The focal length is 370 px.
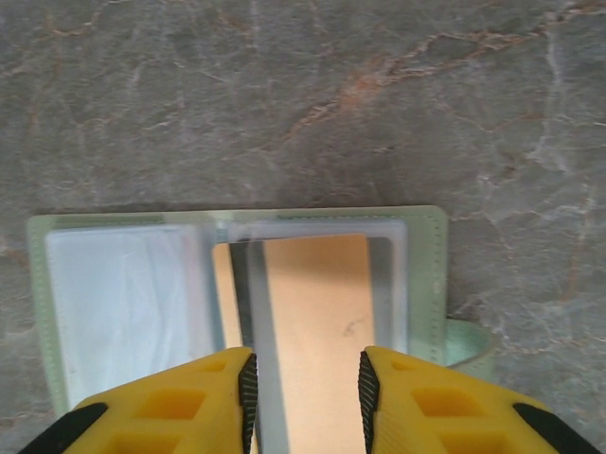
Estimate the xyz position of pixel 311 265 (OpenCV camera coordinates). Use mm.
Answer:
(2, 14, 128)

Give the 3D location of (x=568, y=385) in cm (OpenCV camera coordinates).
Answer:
(9.5, 5.8, 13.2)

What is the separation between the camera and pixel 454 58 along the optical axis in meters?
0.120

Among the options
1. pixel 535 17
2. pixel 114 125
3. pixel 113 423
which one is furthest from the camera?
pixel 114 125

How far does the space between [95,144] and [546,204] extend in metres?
0.164

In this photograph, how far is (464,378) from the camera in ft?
0.235

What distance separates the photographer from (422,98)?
12.3 centimetres

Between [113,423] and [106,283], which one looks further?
[106,283]

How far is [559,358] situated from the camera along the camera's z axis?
131mm

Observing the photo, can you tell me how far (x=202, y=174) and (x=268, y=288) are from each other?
0.049 m

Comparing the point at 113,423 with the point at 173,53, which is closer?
the point at 113,423

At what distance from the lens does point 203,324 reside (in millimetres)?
136

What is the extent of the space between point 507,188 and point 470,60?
0.146 feet

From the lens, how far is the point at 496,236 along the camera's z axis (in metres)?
0.127

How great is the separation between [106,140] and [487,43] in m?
0.138

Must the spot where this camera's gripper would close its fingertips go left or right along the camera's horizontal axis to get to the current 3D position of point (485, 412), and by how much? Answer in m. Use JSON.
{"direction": "right", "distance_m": 0.029}

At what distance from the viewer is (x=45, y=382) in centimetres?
15.9

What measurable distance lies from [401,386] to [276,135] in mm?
92

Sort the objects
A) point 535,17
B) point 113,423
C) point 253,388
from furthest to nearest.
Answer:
point 535,17, point 253,388, point 113,423

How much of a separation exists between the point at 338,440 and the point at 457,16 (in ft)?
0.502

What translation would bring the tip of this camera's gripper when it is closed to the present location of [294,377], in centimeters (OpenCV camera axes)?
(-0.5, 2.1, 4.1)

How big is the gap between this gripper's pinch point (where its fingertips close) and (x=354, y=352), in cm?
4.1

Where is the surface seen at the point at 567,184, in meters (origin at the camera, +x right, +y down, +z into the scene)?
(0.087, -0.013, 0.122)

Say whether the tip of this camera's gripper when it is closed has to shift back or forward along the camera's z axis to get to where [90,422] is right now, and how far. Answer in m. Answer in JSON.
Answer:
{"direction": "back", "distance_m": 0.035}

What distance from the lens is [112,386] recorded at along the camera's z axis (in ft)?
0.479

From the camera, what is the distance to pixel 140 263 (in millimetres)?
136

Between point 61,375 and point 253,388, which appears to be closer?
point 253,388
